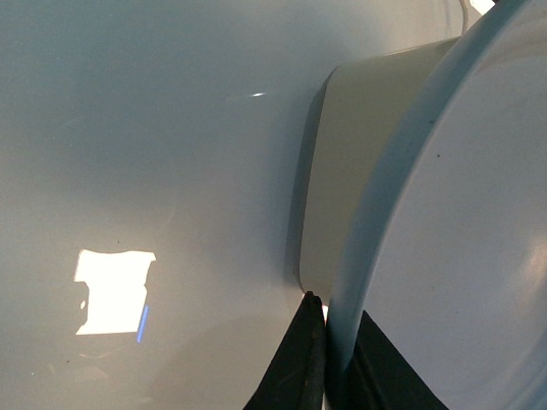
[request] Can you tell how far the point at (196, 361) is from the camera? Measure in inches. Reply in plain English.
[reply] From the lens, the point at (196, 361) is about 13.9in away.
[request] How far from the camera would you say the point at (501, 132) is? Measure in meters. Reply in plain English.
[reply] The point at (501, 132) has a depth from the camera of 0.123m.
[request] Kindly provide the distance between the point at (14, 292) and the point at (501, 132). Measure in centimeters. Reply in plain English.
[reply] Straight-line distance, the point at (14, 292) to the point at (501, 132): 29.8cm.
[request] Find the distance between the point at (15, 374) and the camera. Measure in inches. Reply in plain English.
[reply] The range from the camera to the point at (15, 374) is 10.9in.
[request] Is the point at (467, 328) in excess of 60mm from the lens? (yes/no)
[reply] yes
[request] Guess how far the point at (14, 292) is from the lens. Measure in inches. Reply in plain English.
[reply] In camera coordinates, the point at (14, 292) has a depth of 10.8in.
